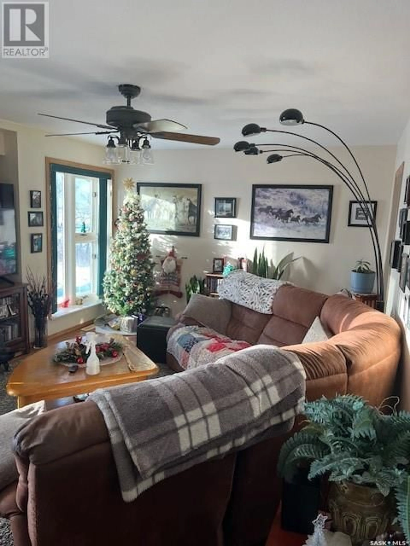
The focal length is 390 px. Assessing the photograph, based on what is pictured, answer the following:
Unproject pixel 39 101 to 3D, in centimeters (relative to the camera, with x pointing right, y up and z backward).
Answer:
(-130, 135, -306)

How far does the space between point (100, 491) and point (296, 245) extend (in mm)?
4177

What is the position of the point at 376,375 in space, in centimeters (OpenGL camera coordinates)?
(88, -52, -200)

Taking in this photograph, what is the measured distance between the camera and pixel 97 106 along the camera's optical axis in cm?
314

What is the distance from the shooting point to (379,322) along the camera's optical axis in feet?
7.73

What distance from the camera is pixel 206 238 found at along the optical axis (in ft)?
17.7

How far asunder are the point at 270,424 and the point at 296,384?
0.18m

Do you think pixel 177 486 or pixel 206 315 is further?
pixel 206 315

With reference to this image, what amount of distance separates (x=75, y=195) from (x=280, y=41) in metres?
3.94

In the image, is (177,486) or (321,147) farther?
(321,147)

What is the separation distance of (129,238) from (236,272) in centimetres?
156

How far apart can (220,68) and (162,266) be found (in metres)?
3.56

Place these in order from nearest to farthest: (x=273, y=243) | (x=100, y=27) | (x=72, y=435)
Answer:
(x=72, y=435), (x=100, y=27), (x=273, y=243)

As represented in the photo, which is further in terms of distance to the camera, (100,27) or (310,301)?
(310,301)

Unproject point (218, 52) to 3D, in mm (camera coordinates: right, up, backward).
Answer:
(68, 1112, -1965)

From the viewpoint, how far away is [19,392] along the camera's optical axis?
255cm

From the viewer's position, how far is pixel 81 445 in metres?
1.14

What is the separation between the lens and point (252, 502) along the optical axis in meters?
1.58

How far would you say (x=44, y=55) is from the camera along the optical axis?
82.1 inches

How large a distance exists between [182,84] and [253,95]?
518 mm

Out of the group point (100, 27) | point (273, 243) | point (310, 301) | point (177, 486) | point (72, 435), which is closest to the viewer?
point (72, 435)

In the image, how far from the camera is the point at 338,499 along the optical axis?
116 cm

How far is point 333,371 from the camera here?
5.70 feet
